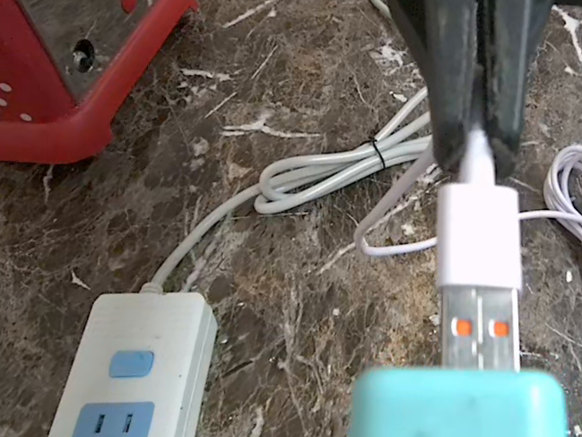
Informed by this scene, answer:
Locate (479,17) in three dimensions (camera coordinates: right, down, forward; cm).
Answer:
(3.5, -3.5, 10.4)

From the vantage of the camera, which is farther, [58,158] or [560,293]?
[58,158]

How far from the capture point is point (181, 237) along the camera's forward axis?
412 millimetres

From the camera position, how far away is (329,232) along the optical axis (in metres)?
0.396

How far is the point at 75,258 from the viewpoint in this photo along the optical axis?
41.7cm

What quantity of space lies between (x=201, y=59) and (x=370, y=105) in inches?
5.67

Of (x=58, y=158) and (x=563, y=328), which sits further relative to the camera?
(x=58, y=158)

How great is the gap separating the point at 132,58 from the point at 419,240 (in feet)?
0.774

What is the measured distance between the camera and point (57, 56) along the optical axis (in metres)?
0.406

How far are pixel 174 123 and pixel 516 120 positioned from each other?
393mm

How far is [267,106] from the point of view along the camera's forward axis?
466mm

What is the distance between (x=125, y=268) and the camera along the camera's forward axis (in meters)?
0.407

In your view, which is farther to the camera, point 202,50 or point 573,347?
point 202,50

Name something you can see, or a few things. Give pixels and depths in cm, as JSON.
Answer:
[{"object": "USB plug", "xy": [479, 233], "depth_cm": 9.2}]

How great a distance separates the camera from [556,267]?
1.153 feet

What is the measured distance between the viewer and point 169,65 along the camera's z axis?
1.659 ft

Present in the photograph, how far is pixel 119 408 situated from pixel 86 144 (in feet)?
0.582

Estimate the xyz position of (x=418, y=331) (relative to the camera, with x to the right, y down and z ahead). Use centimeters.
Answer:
(7.5, 6.1, 34.8)
